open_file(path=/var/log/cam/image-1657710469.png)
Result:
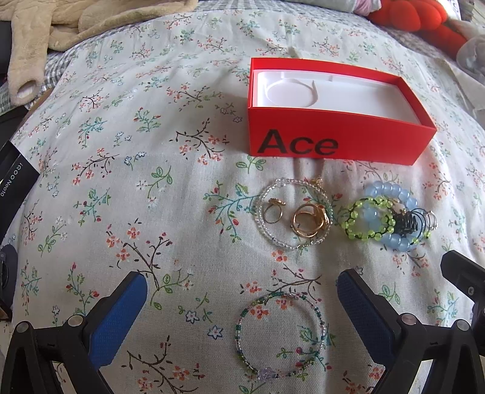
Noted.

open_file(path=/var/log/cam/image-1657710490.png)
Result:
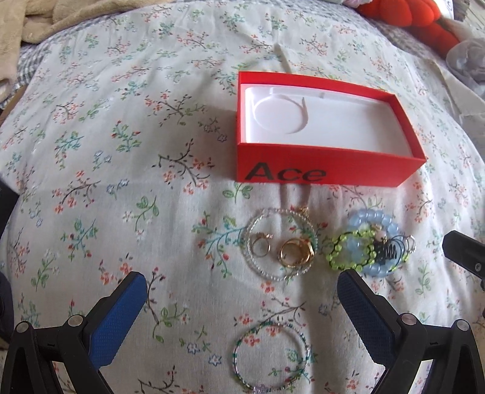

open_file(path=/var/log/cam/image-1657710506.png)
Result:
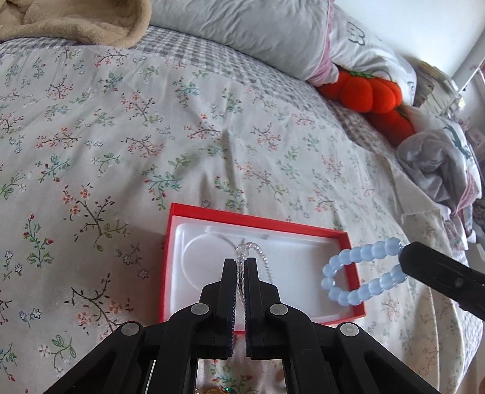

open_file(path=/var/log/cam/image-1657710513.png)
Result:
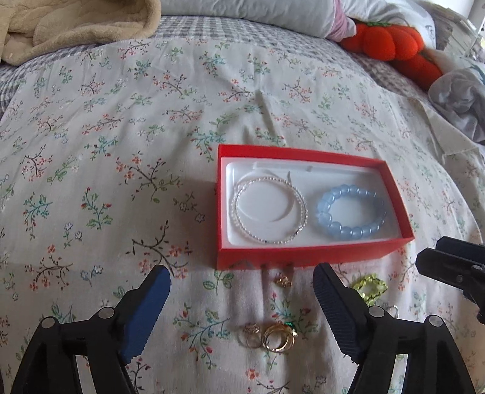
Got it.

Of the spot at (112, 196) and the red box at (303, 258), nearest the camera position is the red box at (303, 258).
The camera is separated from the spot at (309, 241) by 173 mm.
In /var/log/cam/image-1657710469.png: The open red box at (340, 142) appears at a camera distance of 178 mm.
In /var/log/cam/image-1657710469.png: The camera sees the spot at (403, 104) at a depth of 176 mm.
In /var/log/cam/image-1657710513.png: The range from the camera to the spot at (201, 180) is 226 mm.
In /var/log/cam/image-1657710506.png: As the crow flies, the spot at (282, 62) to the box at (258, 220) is 591 mm.
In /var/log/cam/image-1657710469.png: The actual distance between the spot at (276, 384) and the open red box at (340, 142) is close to 197 mm.
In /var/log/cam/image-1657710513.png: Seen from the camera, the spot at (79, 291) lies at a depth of 145 mm.
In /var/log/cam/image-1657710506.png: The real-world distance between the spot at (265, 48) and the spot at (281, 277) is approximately 620 mm.
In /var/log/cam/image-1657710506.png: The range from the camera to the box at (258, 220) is 188 mm.
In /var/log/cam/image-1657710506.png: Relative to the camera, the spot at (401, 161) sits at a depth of 585 mm.
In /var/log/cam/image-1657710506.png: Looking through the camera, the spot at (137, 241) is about 184 mm away.
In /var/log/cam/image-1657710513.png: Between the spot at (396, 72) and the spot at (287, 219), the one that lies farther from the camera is the spot at (396, 72).
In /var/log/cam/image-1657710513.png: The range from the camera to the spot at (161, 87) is 326 mm.
